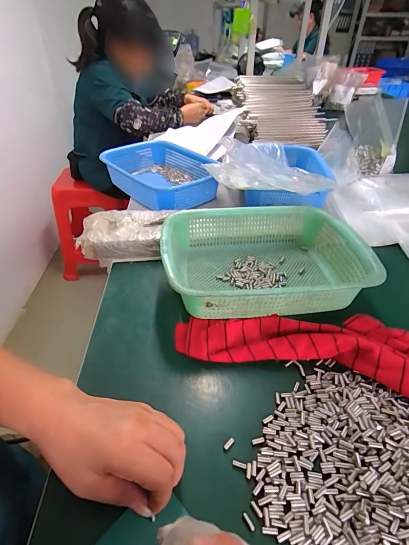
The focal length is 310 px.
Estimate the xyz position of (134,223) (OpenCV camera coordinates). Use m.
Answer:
(-0.131, -0.092, 0.584)

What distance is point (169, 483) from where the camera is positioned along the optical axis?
25.5cm

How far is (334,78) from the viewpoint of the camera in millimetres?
1439

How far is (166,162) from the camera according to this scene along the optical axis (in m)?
0.851

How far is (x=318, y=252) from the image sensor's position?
1.812ft

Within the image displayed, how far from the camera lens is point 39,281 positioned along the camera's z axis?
5.334 ft

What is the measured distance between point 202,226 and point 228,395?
29.1 centimetres

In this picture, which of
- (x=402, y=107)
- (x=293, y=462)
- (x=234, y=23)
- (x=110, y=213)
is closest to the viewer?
(x=293, y=462)

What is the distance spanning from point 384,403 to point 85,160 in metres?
1.325

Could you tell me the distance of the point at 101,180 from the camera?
1.334 m

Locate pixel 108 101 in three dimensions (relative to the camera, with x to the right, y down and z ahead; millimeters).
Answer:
(-325, -583, 1063)

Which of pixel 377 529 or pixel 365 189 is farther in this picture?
pixel 365 189

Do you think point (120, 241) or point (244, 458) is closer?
point (244, 458)

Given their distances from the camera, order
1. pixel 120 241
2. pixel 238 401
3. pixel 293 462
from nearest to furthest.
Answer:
pixel 293 462 → pixel 238 401 → pixel 120 241

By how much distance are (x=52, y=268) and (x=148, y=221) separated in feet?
4.142

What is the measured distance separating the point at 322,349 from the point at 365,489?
148 millimetres

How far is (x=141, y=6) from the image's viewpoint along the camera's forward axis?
37.25 inches

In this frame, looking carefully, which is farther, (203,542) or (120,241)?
(120,241)

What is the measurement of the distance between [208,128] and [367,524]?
3.841 ft

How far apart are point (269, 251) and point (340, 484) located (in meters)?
0.367

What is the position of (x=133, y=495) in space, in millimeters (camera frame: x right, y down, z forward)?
(-60, 189, 266)

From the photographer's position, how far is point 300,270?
1.748 feet

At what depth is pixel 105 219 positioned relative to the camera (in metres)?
0.586
